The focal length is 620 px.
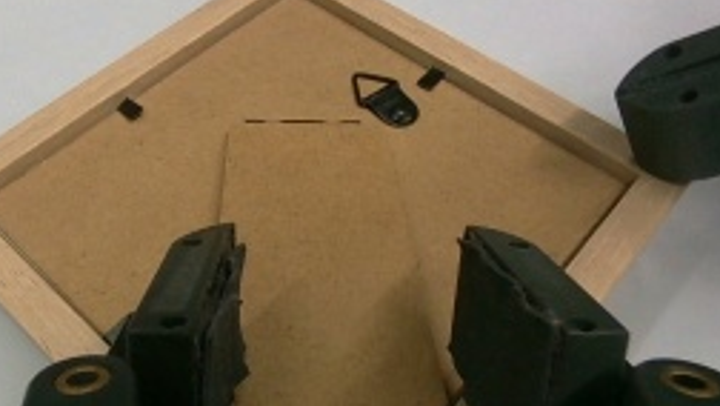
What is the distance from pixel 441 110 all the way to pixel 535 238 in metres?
0.039

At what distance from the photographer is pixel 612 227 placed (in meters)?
0.130

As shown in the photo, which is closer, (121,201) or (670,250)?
(121,201)

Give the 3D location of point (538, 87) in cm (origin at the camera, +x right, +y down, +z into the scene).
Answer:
(4.1, -2.7, 15.3)

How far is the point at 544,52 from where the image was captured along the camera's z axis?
0.683 ft

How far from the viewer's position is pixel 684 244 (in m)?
0.168

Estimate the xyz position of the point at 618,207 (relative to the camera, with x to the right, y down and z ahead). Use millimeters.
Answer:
(52, 1, 133)

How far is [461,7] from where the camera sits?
8.63 inches

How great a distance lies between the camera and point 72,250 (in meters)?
0.120

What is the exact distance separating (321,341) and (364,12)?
92 mm

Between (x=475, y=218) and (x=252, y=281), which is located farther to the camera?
(x=475, y=218)

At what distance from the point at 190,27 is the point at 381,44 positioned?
0.161 ft

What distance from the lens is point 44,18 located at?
203 mm

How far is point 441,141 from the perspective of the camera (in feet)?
0.477

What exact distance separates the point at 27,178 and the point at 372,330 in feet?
0.271

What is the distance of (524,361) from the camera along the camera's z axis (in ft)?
0.249

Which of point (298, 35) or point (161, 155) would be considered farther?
point (298, 35)
